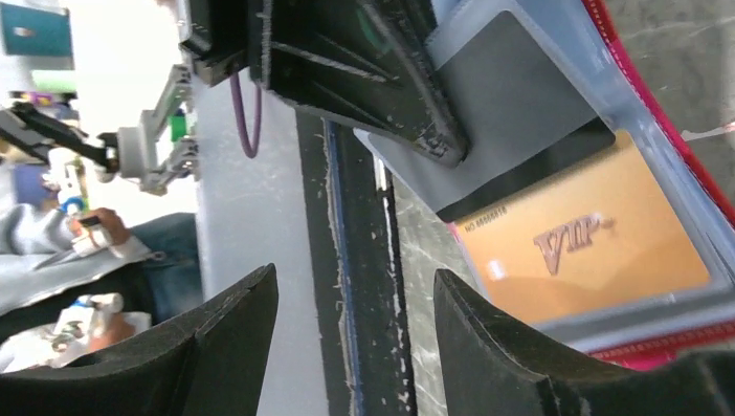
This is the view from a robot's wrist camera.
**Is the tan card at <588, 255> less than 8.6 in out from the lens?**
Yes.

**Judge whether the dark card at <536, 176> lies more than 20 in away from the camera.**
No.

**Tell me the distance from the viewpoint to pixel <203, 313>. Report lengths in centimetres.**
Roughly 10.2 cm.

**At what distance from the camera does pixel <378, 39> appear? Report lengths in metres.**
Somewhere near 0.153 m.

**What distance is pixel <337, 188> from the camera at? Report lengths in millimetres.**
352 mm, roughly.

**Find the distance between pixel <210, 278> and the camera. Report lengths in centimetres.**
It's about 71.8 cm away.

